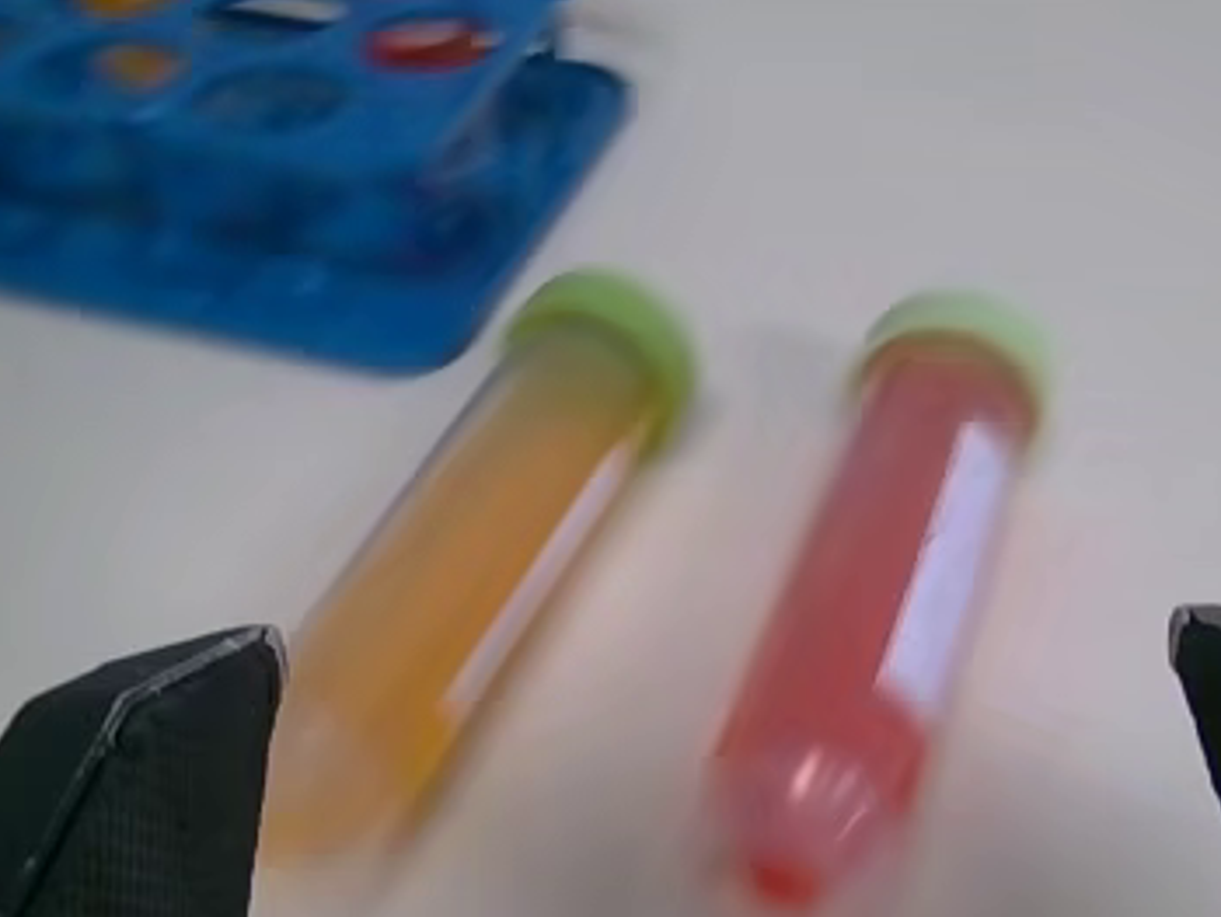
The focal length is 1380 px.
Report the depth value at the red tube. The distance from the camera to the red tube comes out to 7.6 inches.
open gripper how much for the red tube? A grasp on the red tube requires a jaw opening of about 1.0 inches.
